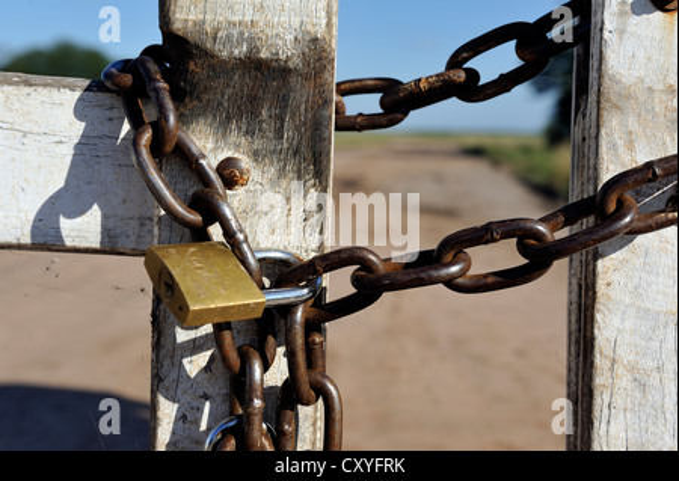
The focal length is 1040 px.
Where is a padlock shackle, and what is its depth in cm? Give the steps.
Position in the image: (291, 291)
Opposite edges: (264, 249), (304, 302)
Size in pixels = √((304 - 264)² + (302 - 249)²) = 66 px
True size ≈ 2.8 cm
Distance = focal length × true size / size in pixels = 1040 × 2.8 / 66 = 44.1 cm
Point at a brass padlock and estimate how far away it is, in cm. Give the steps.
Position in the image: (218, 284)
Opposite edges: (150, 276), (317, 293)
Size in pixels = √((317 - 150)² + (293 - 276)²) = 168 px
True size ≈ 6.8 cm
Distance = focal length × true size / size in pixels = 1040 × 6.8 / 168 = 42.1 cm
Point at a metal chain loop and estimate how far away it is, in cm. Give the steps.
Position in the image: (495, 237)
Opposite edges: (444, 284), (553, 238)
Size in pixels = √((553 - 444)² + (284 - 238)²) = 118 px
True size ≈ 5.0 cm
Distance = focal length × true size / size in pixels = 1040 × 5.0 / 118 = 44.1 cm
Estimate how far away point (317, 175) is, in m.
0.46
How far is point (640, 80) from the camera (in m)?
0.47
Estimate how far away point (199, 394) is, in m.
0.46
